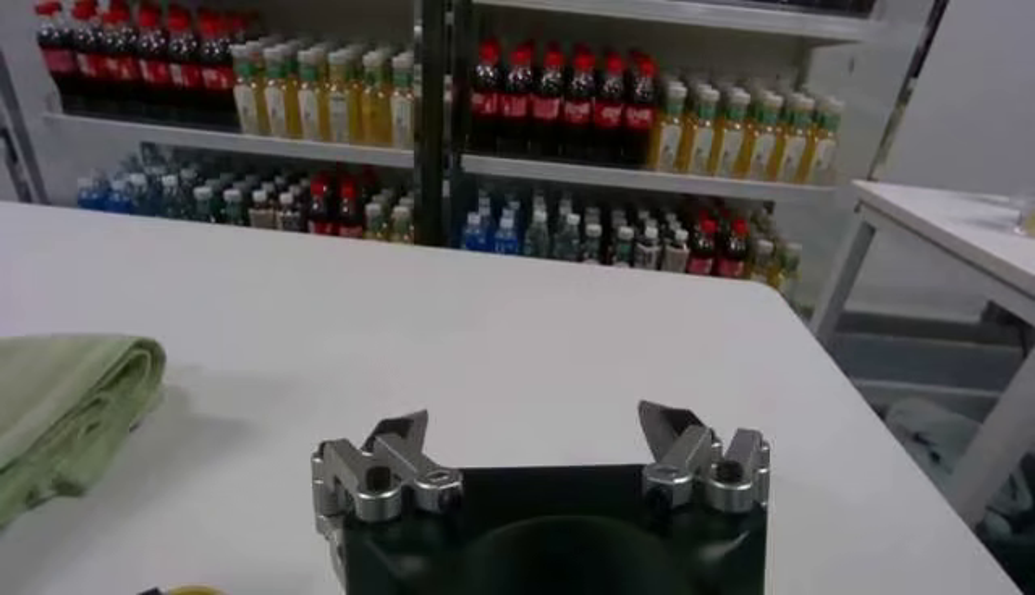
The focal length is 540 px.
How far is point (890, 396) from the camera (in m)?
1.331
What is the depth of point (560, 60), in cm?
120.4
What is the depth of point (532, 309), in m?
0.511
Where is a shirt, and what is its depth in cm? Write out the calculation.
Position in the image: (65, 396)
Opposite edges: (83, 333), (83, 493)
Size in the image = 493 - 333 = 160 px
True size ~ 9.3 cm
Depth = focal length * true size / size in the image = 540 * 9.3 / 160 = 31.4 cm
